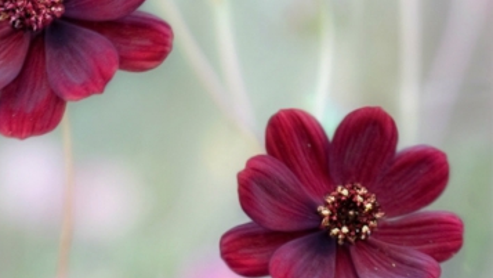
Can you tell how much farther the camera is from the point at (211, 199) than from the point at (397, 162)?
Measured from the camera, the point at (211, 199) sits behind the point at (397, 162) by 7.1 centimetres.

What's the range from the camera to the dark red cosmos flower seen at (37, 7)?
The distance between the camera and the dark red cosmos flower seen at (37, 7) comes out to 16.5 centimetres.

How far away from the viewer does the red flower petal seen at (28, 100) sit?
The distance between the camera and the red flower petal seen at (28, 100) comes out to 15.7 centimetres.

Is it more than 10 centimetres from the camera to the point at (258, 235)? Reply YES or NO.
YES

What depth does the camera see the point at (264, 209) at?
From where the picture was taken, the point at (264, 209) is about 15.3 centimetres away.

Length of the straight line joining the red flower petal seen at (28, 100) and the dark red cosmos flower seen at (37, 7)?
The distance from the red flower petal seen at (28, 100) to the dark red cosmos flower seen at (37, 7) is 1.7 centimetres.

Quick check: how far is the point at (211, 199) from the point at (258, 235)?
The vector from the point at (211, 199) to the point at (258, 235) has a length of 7.7 centimetres.

